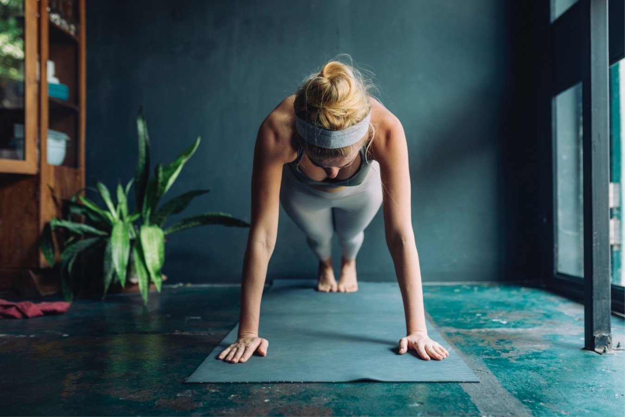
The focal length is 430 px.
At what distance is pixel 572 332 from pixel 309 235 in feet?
4.04

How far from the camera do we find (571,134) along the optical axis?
8.60 ft

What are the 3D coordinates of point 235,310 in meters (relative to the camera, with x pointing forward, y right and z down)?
(2.11, -0.38, 0.50)

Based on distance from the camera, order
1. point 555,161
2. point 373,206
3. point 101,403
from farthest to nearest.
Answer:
point 555,161 → point 373,206 → point 101,403

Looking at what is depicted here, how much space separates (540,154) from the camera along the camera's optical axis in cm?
279

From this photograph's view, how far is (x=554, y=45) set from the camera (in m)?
2.66

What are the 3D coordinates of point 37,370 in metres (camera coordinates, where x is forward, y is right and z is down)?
(1.29, -0.83, 0.49)

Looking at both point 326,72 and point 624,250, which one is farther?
point 624,250

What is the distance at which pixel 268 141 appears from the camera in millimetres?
1341

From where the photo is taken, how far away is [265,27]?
114 inches

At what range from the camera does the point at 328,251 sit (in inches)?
95.3

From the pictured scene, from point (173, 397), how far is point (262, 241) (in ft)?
1.69

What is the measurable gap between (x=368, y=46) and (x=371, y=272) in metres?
1.51

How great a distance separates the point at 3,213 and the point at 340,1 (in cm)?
246

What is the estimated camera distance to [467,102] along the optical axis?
285 cm

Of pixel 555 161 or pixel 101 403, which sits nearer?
pixel 101 403

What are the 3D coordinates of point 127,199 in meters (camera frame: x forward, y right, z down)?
(2.93, -1.26, -0.06)

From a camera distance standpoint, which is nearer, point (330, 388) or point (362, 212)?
point (330, 388)

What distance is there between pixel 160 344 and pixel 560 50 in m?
2.71

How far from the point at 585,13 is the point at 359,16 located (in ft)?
5.54

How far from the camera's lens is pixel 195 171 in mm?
2904

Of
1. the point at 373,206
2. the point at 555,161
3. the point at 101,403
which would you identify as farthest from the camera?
the point at 555,161

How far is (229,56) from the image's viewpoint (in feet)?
9.52
